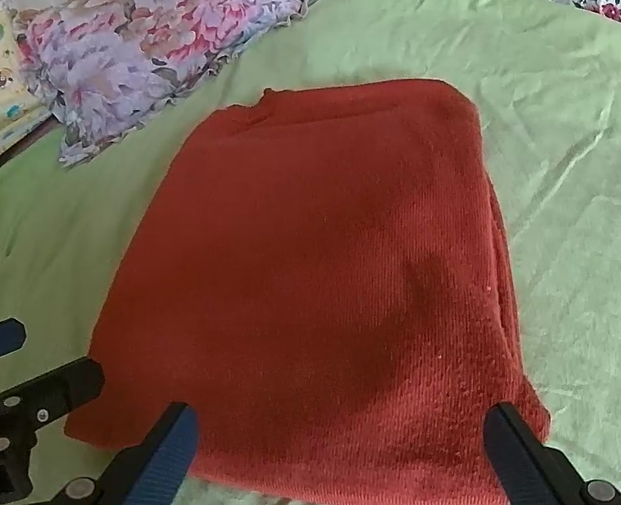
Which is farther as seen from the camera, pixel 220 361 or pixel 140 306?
pixel 140 306

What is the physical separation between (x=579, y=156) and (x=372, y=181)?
159 millimetres

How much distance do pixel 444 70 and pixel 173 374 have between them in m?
0.325

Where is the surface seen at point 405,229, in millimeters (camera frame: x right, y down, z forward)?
(43, -11, 182)

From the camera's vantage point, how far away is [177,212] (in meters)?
0.247

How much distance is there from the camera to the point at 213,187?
25.3 cm

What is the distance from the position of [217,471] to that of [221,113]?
0.300 meters

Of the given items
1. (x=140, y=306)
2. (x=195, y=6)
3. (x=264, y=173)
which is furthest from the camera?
(x=195, y=6)

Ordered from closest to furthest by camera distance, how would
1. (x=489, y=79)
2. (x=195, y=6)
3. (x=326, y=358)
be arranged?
(x=326, y=358)
(x=489, y=79)
(x=195, y=6)

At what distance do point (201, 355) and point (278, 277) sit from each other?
5.2 centimetres

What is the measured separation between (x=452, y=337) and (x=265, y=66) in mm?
393

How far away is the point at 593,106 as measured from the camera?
0.820 ft

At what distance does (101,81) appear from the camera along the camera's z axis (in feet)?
1.424

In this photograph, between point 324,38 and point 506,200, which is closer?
point 506,200

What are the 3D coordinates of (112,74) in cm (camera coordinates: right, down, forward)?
(-25.1, -22.9, 43.5)

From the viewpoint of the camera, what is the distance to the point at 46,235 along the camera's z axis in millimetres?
380

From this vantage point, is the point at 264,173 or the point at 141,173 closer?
the point at 264,173

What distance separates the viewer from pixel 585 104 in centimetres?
25.4

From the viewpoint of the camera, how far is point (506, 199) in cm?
23.0

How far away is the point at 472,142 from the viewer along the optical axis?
0.208 meters

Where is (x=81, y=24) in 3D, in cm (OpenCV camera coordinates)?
(-30.3, -30.7, 41.1)

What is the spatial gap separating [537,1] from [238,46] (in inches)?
14.30

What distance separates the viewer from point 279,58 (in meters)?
0.429
